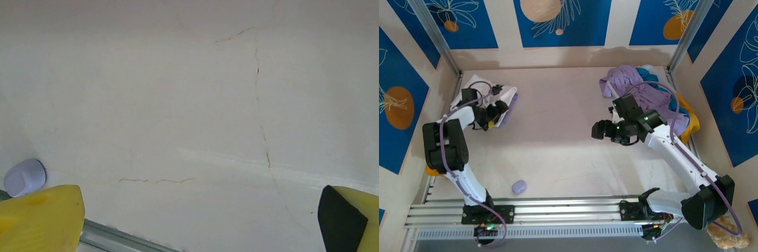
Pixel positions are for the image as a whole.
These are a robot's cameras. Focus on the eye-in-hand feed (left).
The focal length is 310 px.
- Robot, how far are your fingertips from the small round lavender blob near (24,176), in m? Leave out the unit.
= 0.368
